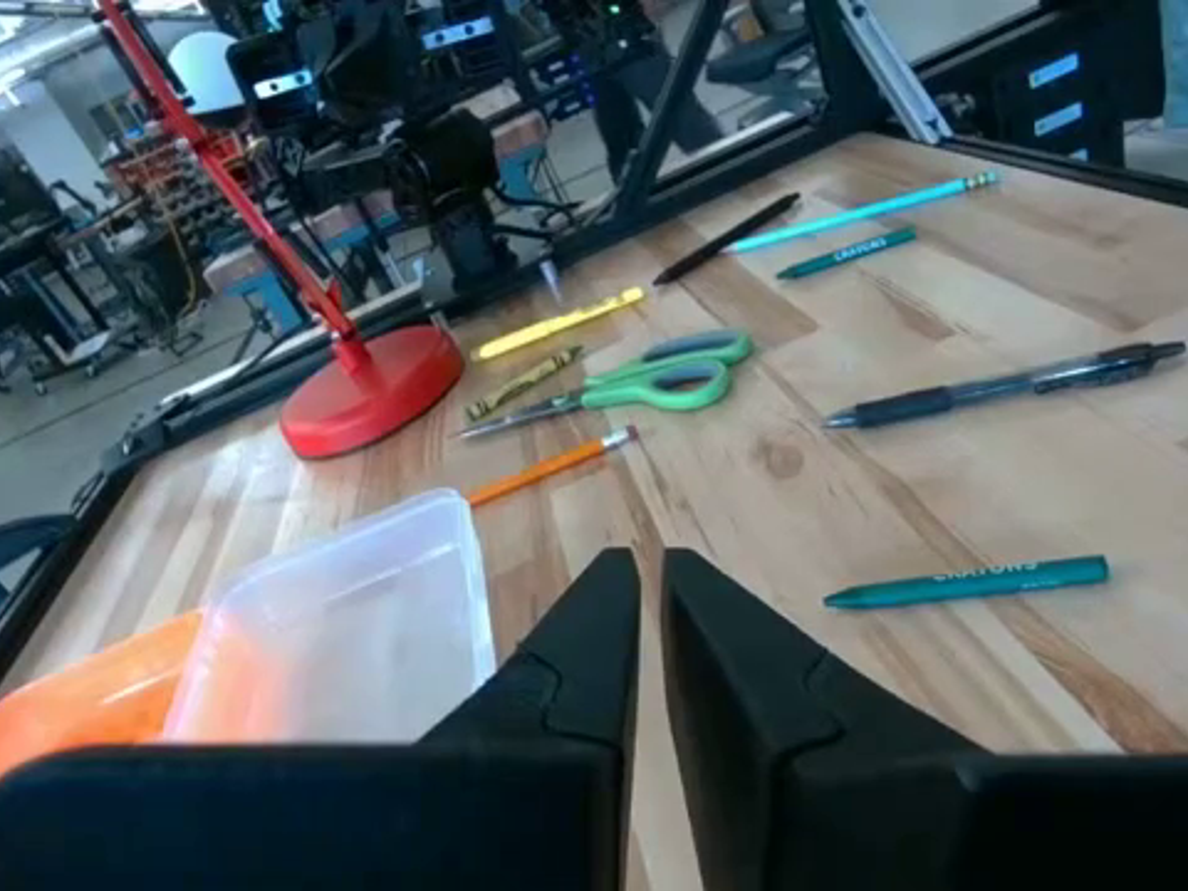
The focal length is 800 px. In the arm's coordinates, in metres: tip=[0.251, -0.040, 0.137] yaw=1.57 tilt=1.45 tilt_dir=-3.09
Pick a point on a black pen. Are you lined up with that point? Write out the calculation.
Black pen: pixel (1127, 362)
Where the gripper would land if lowered straight down: below the image
Offset right in the image: about 0.176 m
Offset up in the image: about 0.221 m
Image right, in the arm's axes = (cos(yaw), sin(yaw)) = (cos(1.57), sin(1.57)) = (0.001, 1.000)
Image up, in the arm's axes = (-sin(yaw), cos(yaw)) = (-1.000, 0.001)
Move = offset right * image right + offset up * image up = 0.176 * (0.001, 1.000) + 0.221 * (-1.000, 0.001) = (-0.221, 0.176) m
Goal = tip + move = (0.251, -0.040) + (-0.221, 0.176) = (0.030, 0.136) m
Length of the move = sqrt((-0.221)^2 + 0.176^2) = 0.283 m
Lined up (within 0.02 m)? 0.283 >= 0.02, so no
